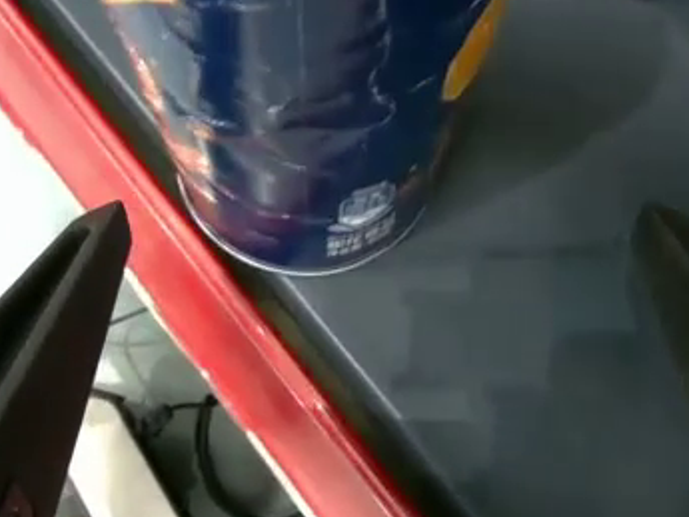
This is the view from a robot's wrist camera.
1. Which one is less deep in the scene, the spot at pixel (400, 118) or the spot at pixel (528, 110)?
The spot at pixel (400, 118)
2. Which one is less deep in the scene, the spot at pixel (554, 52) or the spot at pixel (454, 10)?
The spot at pixel (454, 10)
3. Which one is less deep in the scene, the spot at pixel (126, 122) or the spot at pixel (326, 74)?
The spot at pixel (326, 74)
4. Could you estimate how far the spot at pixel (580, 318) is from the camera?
About 6.5 in
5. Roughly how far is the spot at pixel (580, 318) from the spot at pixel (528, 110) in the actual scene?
About 2.3 in
